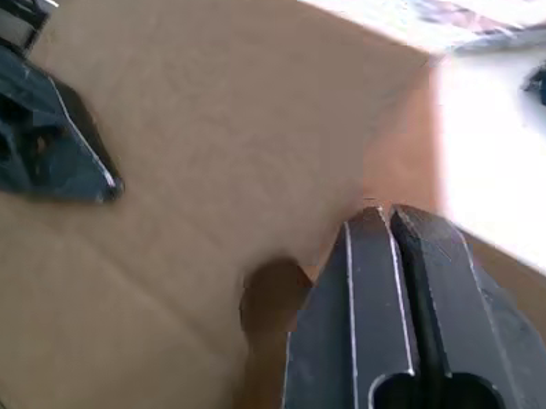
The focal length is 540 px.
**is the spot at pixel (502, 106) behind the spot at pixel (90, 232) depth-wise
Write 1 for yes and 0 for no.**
1

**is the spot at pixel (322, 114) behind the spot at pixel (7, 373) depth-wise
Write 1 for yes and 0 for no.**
0

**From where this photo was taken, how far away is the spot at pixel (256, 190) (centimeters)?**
10.1

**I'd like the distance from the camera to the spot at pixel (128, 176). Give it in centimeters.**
11.5

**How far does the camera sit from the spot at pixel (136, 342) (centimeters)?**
10.4

